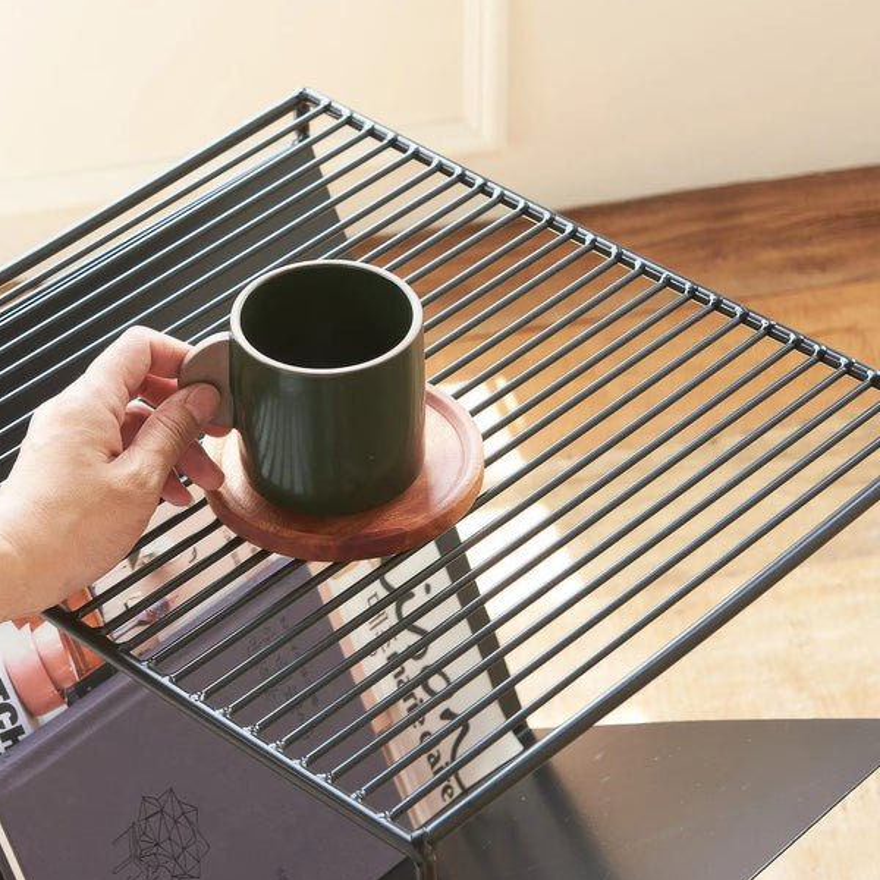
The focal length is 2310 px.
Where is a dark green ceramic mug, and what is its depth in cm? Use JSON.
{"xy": [321, 386], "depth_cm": 92.6}
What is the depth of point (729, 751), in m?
1.292
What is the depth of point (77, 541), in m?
0.951
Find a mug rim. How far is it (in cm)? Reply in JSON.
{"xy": [327, 370], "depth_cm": 93.5}
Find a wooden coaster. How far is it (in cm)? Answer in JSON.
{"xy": [370, 525], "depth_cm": 97.7}
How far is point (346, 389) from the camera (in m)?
0.927
